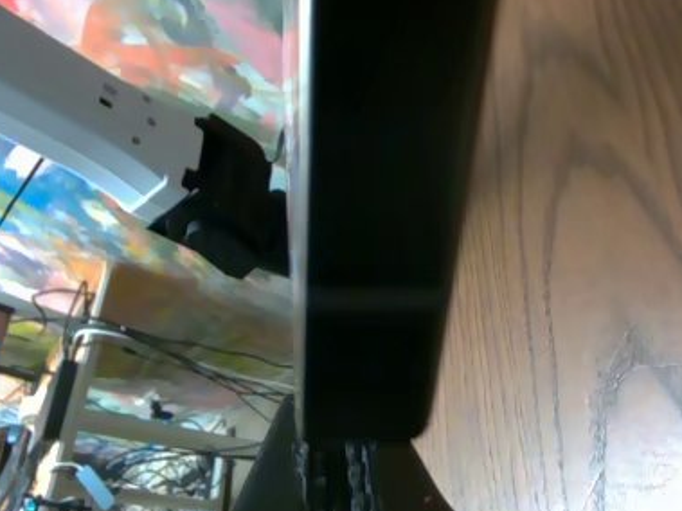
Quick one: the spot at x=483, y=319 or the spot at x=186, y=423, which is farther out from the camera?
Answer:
The spot at x=186, y=423.
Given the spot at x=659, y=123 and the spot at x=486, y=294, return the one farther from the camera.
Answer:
The spot at x=486, y=294.
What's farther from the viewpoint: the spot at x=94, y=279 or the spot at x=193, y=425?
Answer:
The spot at x=193, y=425.
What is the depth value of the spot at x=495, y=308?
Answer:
Approximately 34 cm.
